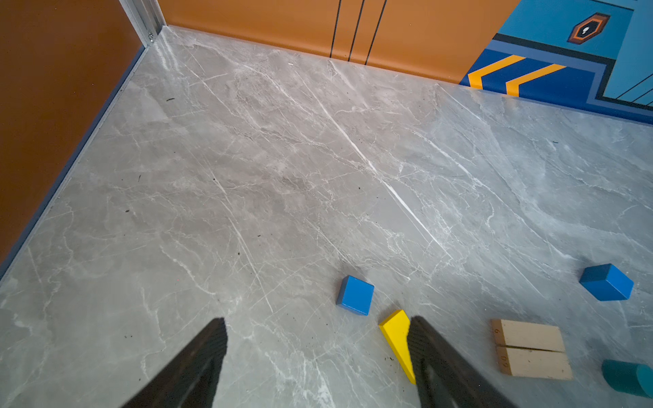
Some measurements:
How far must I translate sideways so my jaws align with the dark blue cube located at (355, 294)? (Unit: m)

0.041 right

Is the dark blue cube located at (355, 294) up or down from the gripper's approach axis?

down

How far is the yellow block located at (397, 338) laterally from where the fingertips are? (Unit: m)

0.087 right

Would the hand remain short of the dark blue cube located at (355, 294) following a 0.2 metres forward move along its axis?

No

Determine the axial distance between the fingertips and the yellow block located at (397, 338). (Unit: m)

0.094

